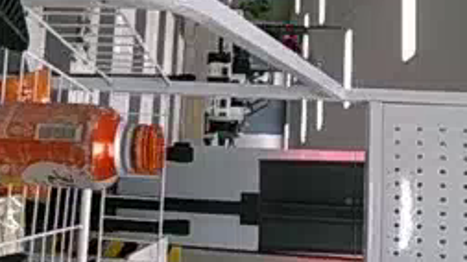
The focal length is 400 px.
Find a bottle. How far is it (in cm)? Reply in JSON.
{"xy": [52, 144], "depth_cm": 28.2}
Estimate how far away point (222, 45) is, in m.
8.623
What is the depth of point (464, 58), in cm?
285.2
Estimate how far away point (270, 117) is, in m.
8.393
